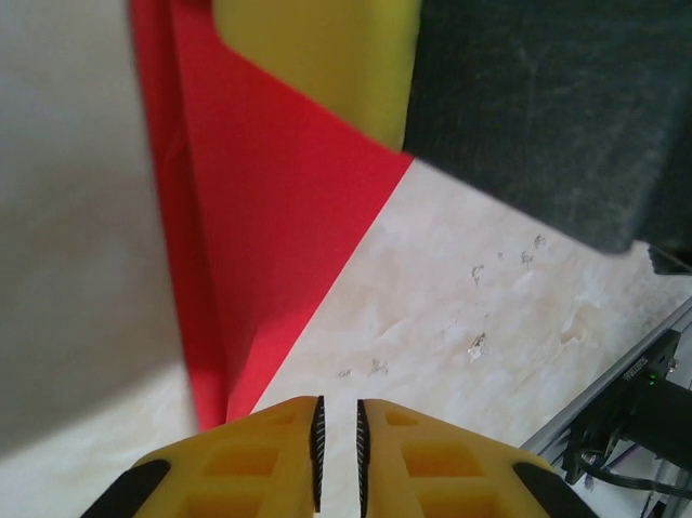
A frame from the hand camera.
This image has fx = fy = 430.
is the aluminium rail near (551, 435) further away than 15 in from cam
No.

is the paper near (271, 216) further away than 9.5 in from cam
No.

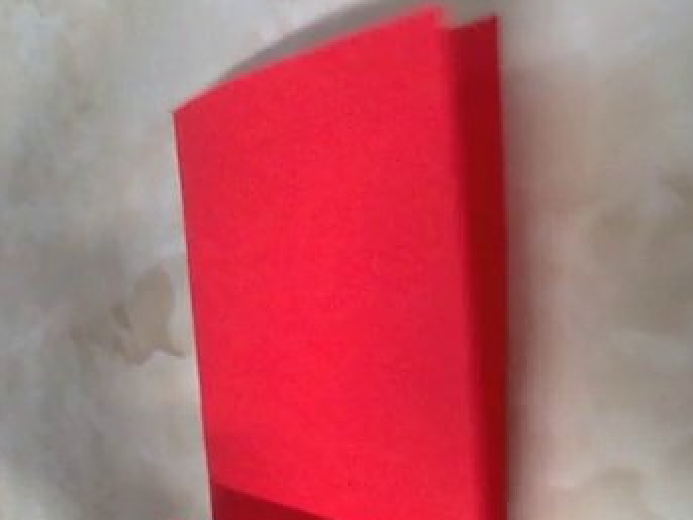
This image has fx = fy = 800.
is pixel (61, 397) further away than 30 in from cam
No.

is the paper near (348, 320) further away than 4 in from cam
Yes.

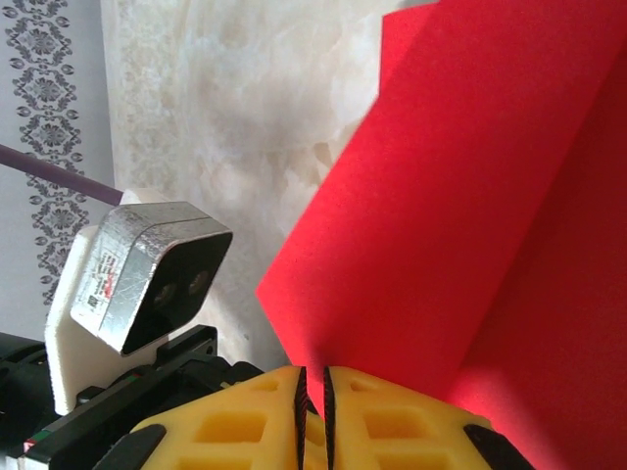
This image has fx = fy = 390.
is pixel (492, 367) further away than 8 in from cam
No.

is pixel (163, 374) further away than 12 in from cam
No.

